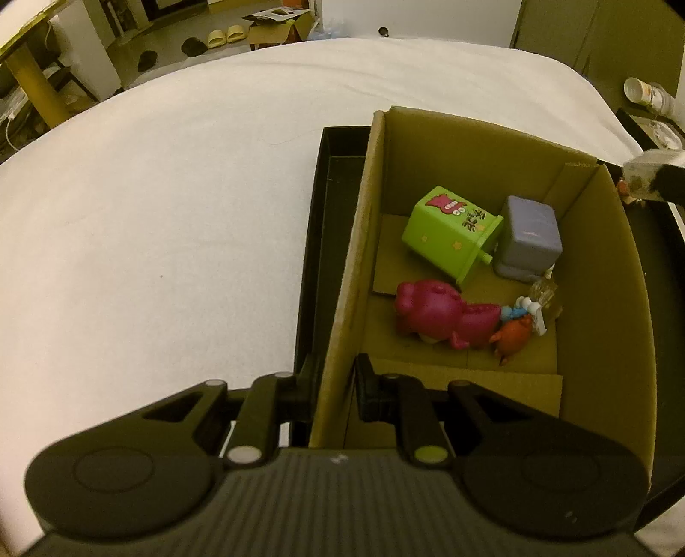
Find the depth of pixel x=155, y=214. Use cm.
Roughly 28 centimetres from the viewpoint.
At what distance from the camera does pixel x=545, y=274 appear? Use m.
Its depth is about 0.19 metres.
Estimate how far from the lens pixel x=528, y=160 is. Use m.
I'd estimate 0.17 metres.
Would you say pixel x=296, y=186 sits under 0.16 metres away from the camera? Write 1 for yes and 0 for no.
0
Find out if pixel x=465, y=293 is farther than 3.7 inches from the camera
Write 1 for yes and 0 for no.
1
